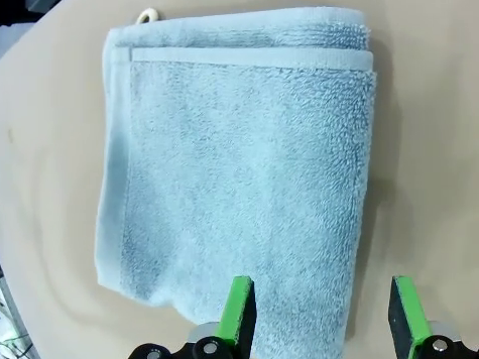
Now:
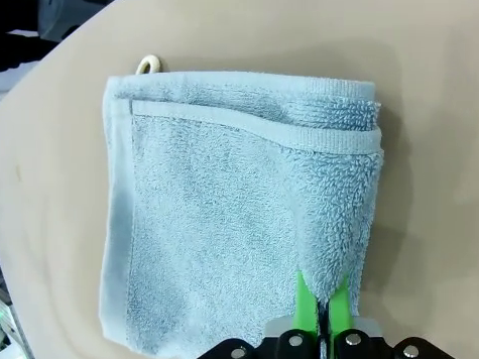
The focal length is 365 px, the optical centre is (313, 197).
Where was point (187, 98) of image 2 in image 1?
[184, 42]
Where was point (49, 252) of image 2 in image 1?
[41, 211]
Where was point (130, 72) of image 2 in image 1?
[130, 23]
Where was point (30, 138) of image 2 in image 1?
[25, 98]
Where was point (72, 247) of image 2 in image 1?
[64, 202]
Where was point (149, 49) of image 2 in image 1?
[148, 3]
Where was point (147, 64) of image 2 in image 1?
[146, 16]
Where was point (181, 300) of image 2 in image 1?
[174, 237]
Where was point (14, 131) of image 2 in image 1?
[8, 94]
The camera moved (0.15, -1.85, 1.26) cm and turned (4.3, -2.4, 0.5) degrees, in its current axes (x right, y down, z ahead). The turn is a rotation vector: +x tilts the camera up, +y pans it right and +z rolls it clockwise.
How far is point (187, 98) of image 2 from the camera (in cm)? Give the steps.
Match in image 1: (184, 42)
Lens distortion: too large to triangulate
Depth: about 16.1 cm
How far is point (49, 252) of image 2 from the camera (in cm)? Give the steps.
Match in image 1: (41, 211)
Lens distortion: too large to triangulate
Depth: about 32.9 cm
